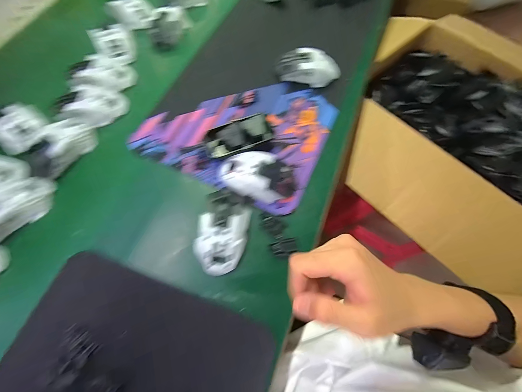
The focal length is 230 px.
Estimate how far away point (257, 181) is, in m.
0.330
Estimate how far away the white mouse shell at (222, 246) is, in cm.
31.2
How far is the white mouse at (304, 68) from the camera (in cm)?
42.4
